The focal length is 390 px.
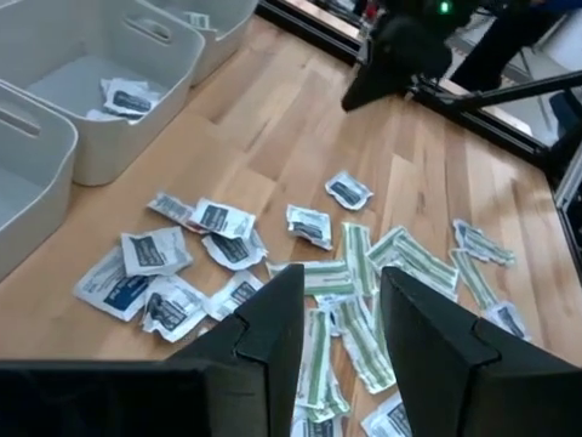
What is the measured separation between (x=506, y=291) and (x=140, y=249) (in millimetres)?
412

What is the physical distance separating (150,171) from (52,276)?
0.134m

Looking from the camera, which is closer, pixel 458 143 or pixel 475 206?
pixel 475 206

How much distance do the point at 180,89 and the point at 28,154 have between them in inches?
6.16

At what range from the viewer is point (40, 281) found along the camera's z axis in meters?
0.285

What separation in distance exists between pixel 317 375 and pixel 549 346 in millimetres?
301

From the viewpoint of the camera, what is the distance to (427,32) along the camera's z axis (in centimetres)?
33.3

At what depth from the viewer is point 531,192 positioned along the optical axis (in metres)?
0.657

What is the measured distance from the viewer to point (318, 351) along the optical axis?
0.323 meters

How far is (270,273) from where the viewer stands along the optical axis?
358mm

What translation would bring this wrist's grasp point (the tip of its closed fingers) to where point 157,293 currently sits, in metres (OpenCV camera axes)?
(-0.118, 0.037, 0.196)

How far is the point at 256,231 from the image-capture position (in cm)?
38.1

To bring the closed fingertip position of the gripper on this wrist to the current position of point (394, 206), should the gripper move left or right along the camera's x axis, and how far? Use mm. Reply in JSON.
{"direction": "right", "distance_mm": 115}

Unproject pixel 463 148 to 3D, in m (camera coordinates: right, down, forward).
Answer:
(0.300, -0.121, 0.665)

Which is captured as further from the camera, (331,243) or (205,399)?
(331,243)

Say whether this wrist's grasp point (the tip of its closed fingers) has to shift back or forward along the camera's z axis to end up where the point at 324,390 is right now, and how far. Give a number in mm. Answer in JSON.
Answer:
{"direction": "forward", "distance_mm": 193}

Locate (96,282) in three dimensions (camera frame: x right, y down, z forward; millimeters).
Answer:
(-144, 47, 297)

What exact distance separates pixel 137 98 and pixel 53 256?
0.205m

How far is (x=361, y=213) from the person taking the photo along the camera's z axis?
45.9 centimetres

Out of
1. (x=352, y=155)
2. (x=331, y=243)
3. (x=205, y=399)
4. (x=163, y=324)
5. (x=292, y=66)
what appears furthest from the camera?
(x=292, y=66)

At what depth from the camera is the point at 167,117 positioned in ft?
1.376

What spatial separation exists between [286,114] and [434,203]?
235mm

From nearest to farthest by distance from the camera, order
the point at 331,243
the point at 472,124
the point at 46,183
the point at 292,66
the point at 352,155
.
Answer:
1. the point at 46,183
2. the point at 331,243
3. the point at 352,155
4. the point at 292,66
5. the point at 472,124

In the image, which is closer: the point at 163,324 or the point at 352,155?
the point at 163,324

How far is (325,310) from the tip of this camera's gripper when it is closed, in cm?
25.2

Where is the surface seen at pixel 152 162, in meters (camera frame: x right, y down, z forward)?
(-0.136, -0.055, 0.394)

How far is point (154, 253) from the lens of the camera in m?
0.326
